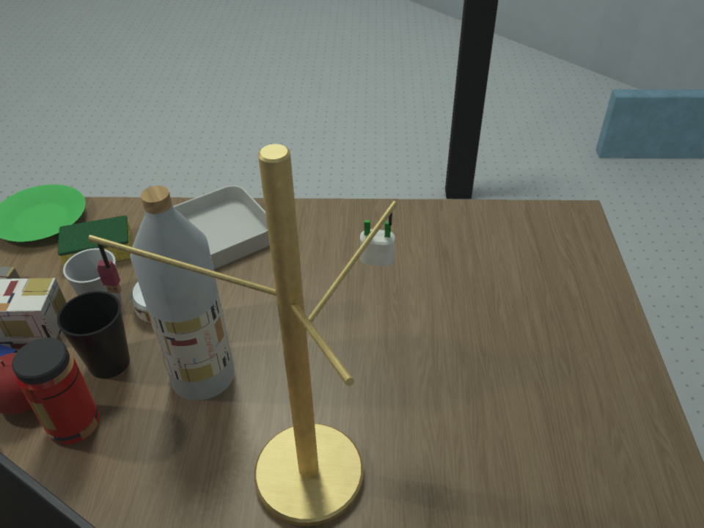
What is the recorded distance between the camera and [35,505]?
56.7 cm

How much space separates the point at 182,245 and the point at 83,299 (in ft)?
0.819

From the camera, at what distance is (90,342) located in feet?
2.809

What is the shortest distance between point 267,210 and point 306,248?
0.593m

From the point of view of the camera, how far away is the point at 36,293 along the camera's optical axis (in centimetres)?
93.4

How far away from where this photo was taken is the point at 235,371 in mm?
930

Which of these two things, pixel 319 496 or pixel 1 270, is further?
pixel 1 270

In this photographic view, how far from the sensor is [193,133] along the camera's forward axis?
2.655 meters

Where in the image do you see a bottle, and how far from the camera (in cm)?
(182, 300), 76.8 cm

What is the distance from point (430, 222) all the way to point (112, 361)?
56.6 cm

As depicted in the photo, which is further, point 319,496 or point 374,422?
point 374,422

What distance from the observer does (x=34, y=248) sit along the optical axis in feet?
3.697

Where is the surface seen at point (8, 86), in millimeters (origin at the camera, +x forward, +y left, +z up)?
(2966, 1526, 790)

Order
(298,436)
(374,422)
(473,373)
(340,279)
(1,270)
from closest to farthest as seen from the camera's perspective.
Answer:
(340,279) < (298,436) < (374,422) < (473,373) < (1,270)

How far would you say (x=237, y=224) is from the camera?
116.2 centimetres

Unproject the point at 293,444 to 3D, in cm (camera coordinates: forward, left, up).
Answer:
(82.7, 7.2, -22.4)

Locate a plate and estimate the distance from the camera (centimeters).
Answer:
(39, 212), 119.2 centimeters

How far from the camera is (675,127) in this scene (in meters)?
2.393

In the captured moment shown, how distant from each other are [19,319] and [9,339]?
50 millimetres
